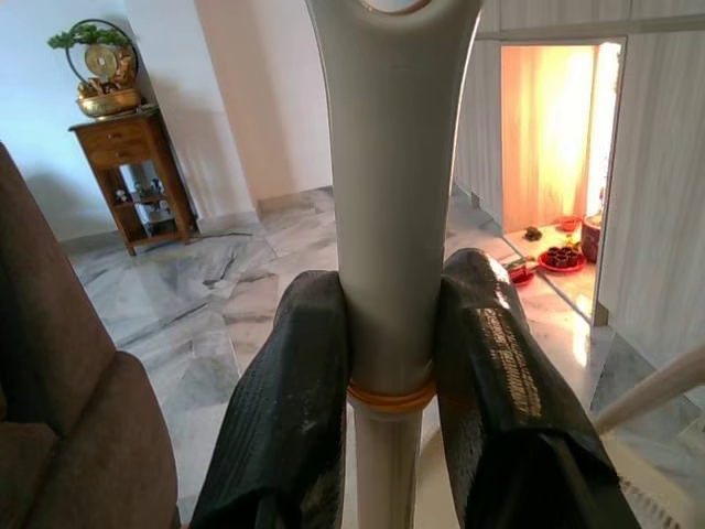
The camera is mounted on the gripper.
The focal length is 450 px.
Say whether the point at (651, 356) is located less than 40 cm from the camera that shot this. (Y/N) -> N
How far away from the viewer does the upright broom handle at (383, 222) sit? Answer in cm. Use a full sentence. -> Measured from the camera, the upright broom handle at (383, 222) is 8 cm away.
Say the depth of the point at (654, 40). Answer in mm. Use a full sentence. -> The point at (654, 40) appears at a camera distance of 866 mm.
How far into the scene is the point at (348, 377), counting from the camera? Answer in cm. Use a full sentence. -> The range from the camera to the point at (348, 377) is 8 cm.
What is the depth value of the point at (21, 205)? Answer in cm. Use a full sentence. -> From the lens, the point at (21, 205) is about 74 cm away.
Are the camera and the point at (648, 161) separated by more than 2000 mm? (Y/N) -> N
